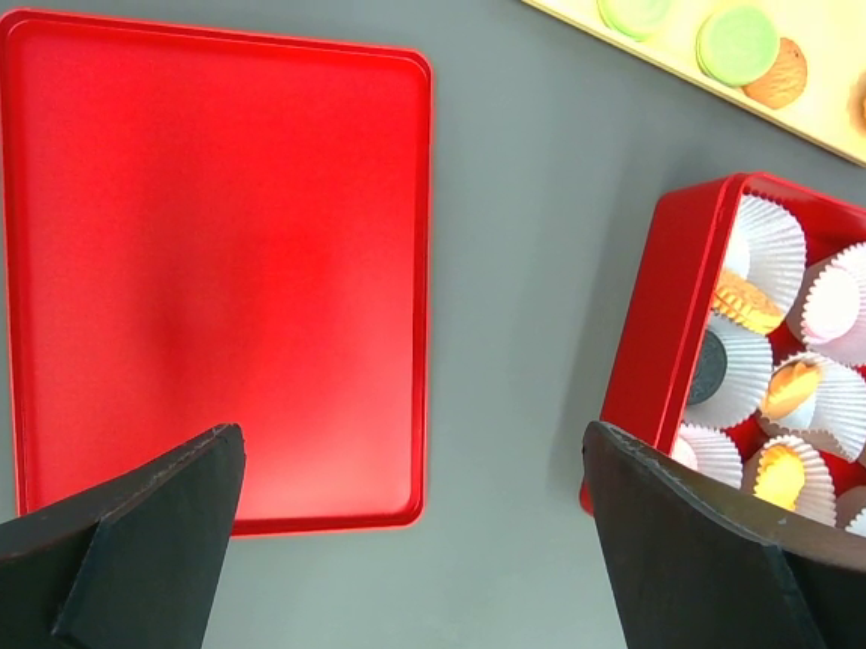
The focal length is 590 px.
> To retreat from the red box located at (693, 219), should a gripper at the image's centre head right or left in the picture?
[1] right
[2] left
[2]
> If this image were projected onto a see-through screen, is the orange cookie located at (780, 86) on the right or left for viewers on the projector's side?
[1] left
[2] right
[2]
